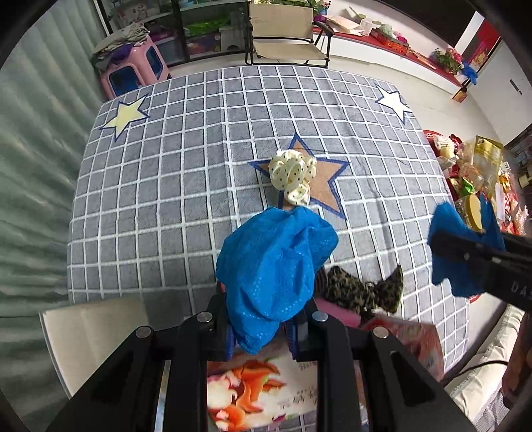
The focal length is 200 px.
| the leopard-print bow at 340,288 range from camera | 233 mm |
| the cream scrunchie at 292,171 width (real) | 57 mm |
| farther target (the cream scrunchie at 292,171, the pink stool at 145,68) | the pink stool |
